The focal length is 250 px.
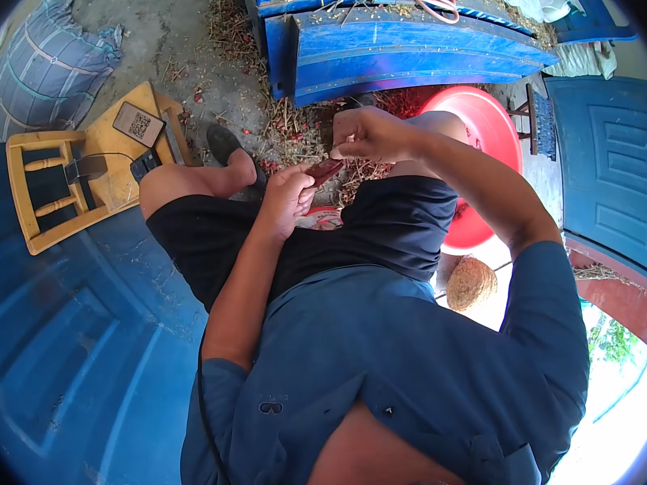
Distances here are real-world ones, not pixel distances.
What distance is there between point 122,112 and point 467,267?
4.715ft

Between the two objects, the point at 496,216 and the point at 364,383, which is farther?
the point at 496,216

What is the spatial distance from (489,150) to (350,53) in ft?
3.11

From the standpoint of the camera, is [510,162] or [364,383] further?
[510,162]

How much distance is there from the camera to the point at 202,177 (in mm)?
412

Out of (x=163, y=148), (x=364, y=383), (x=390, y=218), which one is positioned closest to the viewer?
(x=364, y=383)

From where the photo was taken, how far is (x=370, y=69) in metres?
0.43

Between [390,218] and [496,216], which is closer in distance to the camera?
[496,216]

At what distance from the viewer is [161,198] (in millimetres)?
324

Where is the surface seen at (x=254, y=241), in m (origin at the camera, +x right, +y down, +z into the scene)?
(-0.101, -0.001, 0.356)

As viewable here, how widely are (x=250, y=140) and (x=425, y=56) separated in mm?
621

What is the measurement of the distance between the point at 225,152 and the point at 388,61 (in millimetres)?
580

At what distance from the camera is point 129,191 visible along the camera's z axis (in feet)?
1.58

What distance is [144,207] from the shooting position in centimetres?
32.5

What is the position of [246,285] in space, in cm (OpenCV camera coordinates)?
(-11.4, 6.5, 35.2)

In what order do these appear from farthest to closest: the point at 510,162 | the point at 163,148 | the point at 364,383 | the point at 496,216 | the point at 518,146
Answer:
the point at 510,162
the point at 518,146
the point at 163,148
the point at 496,216
the point at 364,383

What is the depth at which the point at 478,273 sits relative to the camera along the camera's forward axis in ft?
3.19

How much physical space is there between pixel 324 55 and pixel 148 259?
2.437ft

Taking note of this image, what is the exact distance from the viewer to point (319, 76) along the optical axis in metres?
0.40

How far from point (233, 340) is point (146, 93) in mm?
607

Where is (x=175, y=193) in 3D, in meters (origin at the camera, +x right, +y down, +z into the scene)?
(-0.231, -0.076, 0.332)

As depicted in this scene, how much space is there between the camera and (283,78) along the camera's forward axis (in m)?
0.42

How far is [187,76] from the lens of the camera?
0.66 metres
